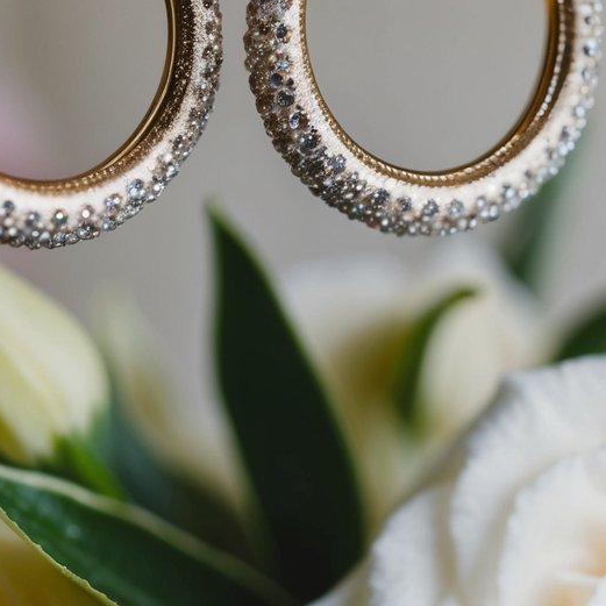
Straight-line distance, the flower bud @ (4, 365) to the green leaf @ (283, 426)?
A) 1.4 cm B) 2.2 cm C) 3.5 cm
C
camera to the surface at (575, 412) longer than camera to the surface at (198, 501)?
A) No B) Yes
A
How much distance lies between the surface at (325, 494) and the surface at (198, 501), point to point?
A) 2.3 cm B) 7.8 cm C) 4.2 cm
A
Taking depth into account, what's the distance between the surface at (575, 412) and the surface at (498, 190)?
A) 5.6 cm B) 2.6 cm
B
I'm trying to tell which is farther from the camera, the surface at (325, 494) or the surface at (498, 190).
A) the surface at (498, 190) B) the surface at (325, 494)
B
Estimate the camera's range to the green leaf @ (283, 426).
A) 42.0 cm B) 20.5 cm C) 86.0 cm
B
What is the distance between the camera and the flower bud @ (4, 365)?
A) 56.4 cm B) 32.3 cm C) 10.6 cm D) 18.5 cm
D
